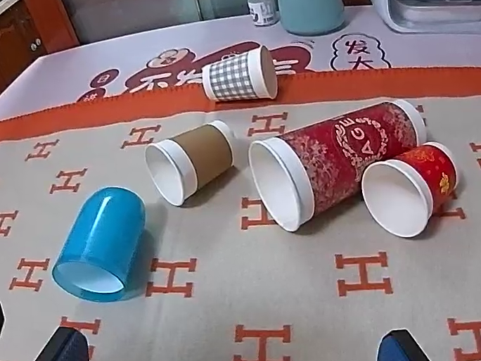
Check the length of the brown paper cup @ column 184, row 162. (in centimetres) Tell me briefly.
9.7 centimeters.
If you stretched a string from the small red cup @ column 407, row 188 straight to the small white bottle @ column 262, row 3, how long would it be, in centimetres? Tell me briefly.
Roughly 53.5 centimeters in a straight line.
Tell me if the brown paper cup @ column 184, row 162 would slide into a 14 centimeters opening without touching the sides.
Yes
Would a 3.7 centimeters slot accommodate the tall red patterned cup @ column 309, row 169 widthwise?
No
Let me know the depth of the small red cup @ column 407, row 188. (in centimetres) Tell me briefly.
About 35.1 centimeters.
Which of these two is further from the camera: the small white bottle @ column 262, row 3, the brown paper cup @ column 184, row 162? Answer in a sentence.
I'd go with the small white bottle.
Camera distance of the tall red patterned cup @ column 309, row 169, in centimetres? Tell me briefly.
35.6 centimeters or so.
